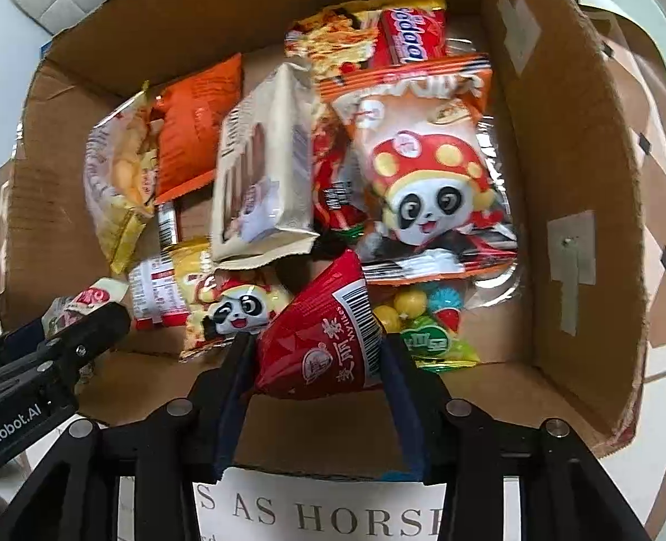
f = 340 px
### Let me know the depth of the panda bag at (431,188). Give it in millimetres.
124 millimetres or so.

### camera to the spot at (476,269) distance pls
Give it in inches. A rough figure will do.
I'd say 6 inches.

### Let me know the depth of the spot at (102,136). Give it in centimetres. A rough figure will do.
That's 18 centimetres.

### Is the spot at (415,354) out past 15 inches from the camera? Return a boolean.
false

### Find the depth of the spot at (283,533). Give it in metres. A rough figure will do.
The spot at (283,533) sits about 0.21 metres away.

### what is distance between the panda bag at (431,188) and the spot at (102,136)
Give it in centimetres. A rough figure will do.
They're about 20 centimetres apart.

